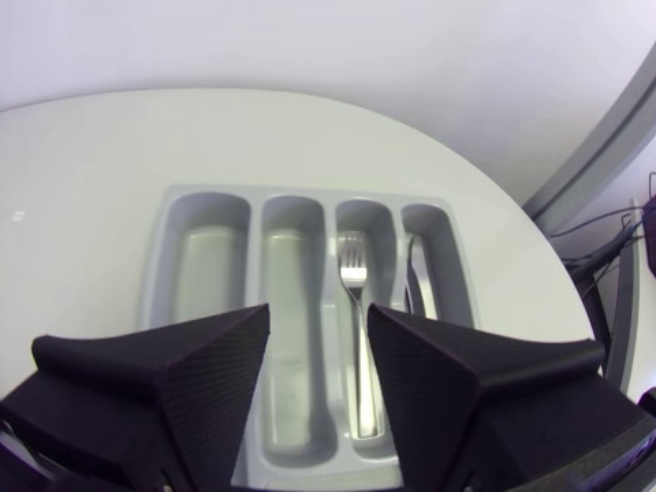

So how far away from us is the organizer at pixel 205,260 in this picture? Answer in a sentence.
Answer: That's 28.8 centimeters.
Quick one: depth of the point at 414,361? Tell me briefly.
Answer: Estimated at 8.2 centimeters.
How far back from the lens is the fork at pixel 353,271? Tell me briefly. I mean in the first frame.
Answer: 30.0 centimeters.
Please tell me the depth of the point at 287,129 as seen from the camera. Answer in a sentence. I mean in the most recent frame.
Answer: The depth is 40.1 centimeters.
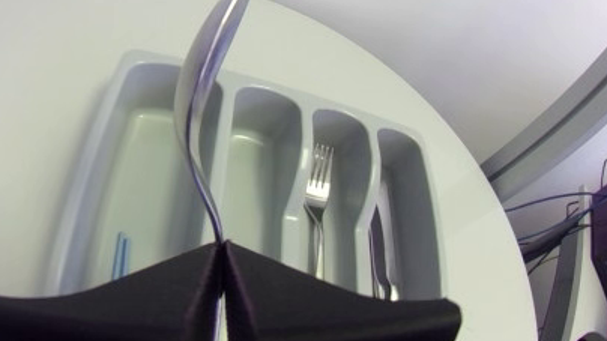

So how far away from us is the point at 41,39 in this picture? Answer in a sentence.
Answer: It's roughly 25.9 centimeters from the lens.
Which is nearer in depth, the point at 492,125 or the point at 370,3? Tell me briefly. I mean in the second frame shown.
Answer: The point at 370,3, it seems.
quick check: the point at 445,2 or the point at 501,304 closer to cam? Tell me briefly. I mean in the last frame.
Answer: Going with the point at 501,304.
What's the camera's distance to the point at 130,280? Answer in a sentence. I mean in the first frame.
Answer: It's about 26.2 centimeters away.
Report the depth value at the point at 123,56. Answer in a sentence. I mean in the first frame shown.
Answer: It's roughly 35.4 centimeters from the lens.
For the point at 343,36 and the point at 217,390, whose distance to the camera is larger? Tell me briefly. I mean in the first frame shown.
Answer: Probably the point at 343,36.
